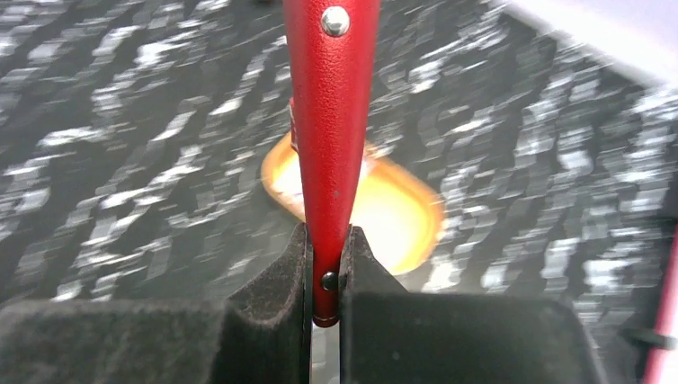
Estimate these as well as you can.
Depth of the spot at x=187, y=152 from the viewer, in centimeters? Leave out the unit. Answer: 45.8
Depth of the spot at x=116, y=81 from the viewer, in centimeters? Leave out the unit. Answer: 48.1
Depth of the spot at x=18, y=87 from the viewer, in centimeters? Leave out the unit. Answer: 47.2
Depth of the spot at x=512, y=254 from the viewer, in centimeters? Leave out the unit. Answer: 44.0
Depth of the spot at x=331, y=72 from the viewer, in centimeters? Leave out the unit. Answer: 9.7
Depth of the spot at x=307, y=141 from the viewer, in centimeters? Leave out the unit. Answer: 10.7
